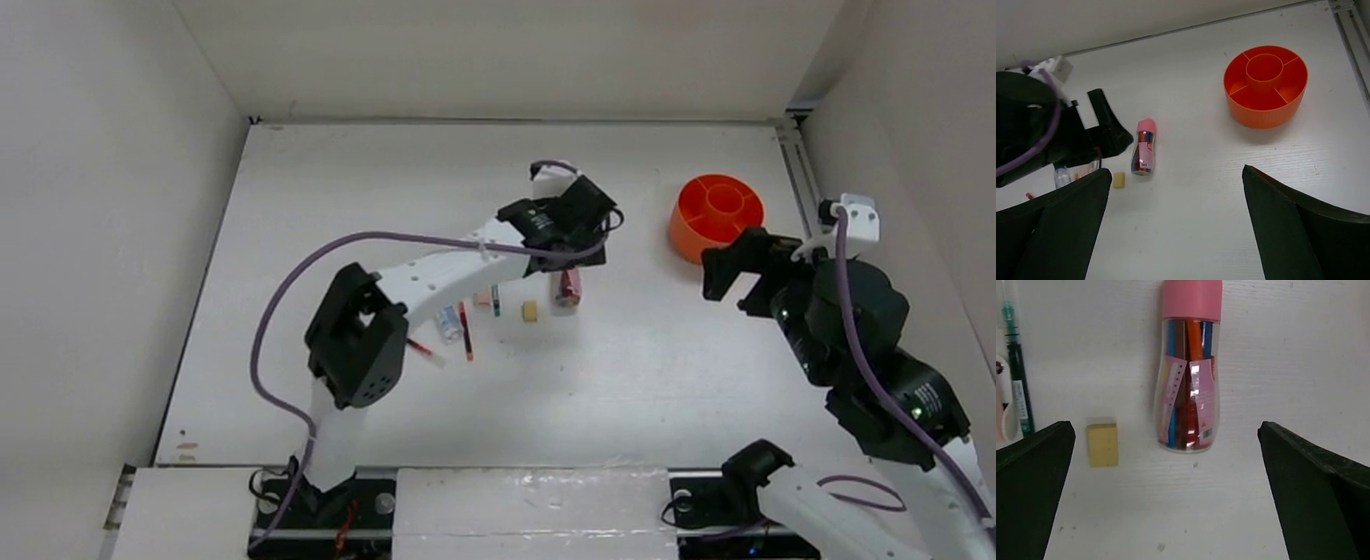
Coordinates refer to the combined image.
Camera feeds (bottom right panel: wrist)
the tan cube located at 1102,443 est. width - 22 mm.
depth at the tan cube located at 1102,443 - 246 mm.
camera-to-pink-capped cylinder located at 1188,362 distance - 212 mm.
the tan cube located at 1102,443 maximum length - 34 mm.
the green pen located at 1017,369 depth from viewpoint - 230 mm.
